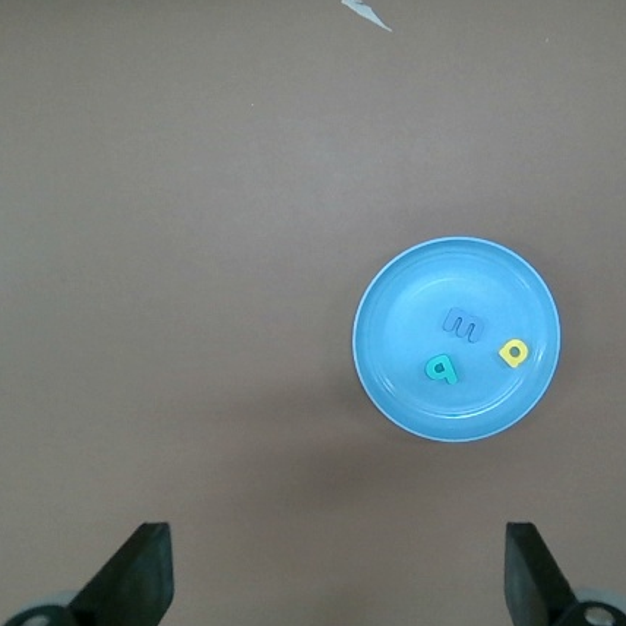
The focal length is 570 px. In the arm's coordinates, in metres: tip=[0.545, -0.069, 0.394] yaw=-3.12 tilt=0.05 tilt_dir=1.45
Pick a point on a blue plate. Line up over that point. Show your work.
Blue plate: at (457, 322)
Spot straight below the gripper: (368, 329)
Gap right in the picture: about 0.086 m
Gap up in the picture: about 0.003 m
Picture right, in the arm's axes = (cos(yaw), sin(yaw)) = (cos(-3.12), sin(-3.12)) = (-1.000, -0.022)
Picture up, in the arm's axes = (-sin(yaw), cos(yaw)) = (0.022, -1.000)
Move = gap right * picture right + gap up * picture up = 0.086 * (-1.000, -0.022) + 0.003 * (0.022, -1.000) = (-0.086, -0.005) m
Target = tip + move = (0.545, -0.069) + (-0.086, -0.005) = (0.459, -0.074) m
Length of the move = sqrt((-0.086)^2 + (-0.005)^2) = 0.086 m
Lined up already (within 0.02 m)? 0.086 >= 0.02, so no
